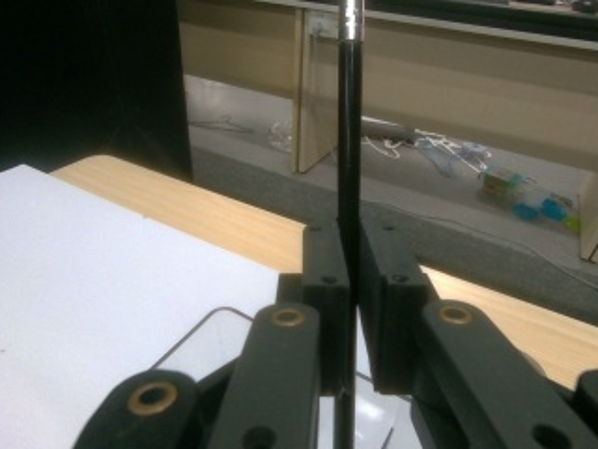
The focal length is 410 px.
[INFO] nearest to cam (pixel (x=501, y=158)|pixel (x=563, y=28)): pixel (x=563, y=28)
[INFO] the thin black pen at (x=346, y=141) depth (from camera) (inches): 3.8
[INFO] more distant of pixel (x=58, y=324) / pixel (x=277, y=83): pixel (x=277, y=83)
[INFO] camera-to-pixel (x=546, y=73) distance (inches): 48.0
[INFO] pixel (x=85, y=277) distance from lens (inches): 13.1
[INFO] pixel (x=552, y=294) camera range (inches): 51.8
